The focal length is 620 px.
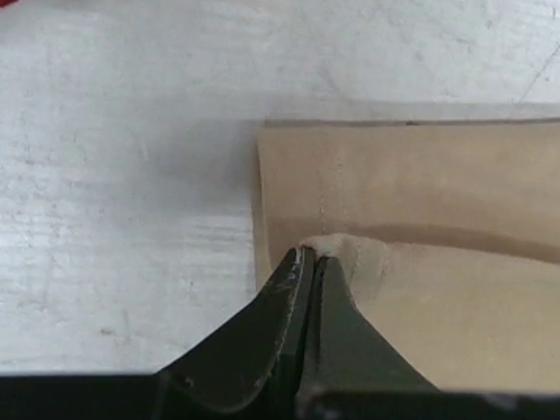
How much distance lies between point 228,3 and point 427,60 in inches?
2.59

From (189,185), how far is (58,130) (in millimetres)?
41

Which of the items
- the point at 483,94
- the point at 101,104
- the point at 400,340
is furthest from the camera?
the point at 400,340

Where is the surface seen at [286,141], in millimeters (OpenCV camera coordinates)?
(2, -22, 196)

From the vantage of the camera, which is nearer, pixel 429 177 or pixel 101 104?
pixel 101 104

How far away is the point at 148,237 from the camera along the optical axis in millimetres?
199

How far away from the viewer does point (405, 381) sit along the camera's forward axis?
0.249 feet

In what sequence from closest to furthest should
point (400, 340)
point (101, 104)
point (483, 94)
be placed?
point (101, 104)
point (483, 94)
point (400, 340)

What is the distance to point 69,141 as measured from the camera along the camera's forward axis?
18.5 centimetres

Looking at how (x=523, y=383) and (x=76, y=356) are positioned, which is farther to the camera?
(x=523, y=383)

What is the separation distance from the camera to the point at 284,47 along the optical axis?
18.7cm

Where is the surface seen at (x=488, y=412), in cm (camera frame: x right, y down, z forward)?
(1.1, 1.1, 3.1)

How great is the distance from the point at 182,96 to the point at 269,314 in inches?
4.00

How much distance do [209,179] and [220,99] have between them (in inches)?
1.00

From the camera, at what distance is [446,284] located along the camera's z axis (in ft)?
0.733

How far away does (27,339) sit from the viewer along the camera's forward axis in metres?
0.203

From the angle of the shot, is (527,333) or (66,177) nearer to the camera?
(66,177)

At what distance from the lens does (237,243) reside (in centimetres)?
20.5

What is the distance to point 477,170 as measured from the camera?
212 mm

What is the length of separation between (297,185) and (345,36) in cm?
5.0

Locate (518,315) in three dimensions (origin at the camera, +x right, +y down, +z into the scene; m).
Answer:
(0.093, 0.042, 0.235)

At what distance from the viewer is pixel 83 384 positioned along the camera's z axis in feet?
0.113

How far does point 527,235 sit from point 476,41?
0.075 metres
